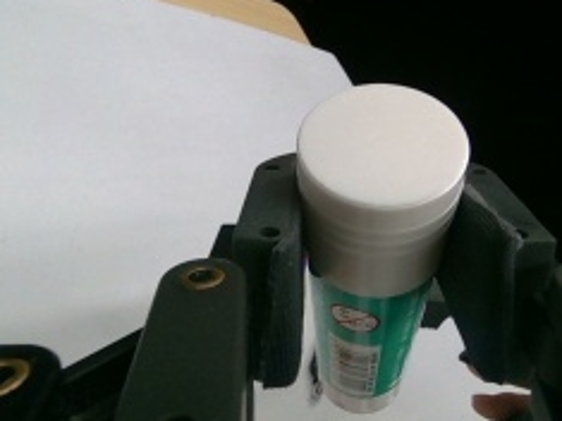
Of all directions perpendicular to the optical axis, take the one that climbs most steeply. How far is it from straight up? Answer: About 37 deg
